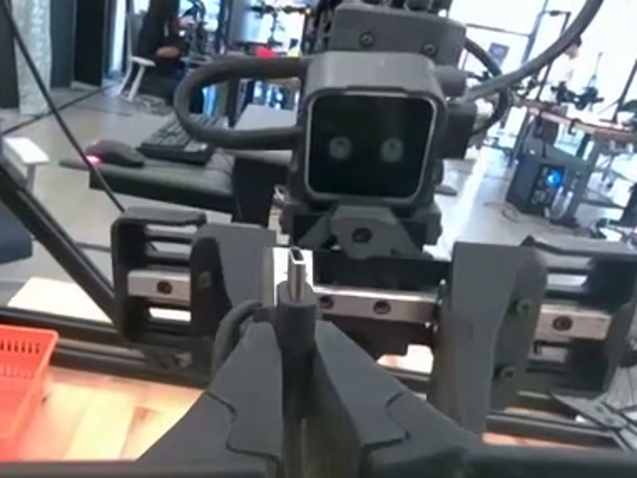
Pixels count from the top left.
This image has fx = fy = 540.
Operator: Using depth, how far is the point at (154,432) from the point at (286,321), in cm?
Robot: 46.2 cm
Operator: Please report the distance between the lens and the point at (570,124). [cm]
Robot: 485.7 cm
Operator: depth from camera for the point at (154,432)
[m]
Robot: 0.497 m
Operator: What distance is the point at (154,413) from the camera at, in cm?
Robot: 52.1 cm
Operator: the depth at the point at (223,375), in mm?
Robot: 79 mm
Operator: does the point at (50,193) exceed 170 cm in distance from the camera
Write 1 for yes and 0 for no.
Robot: 1
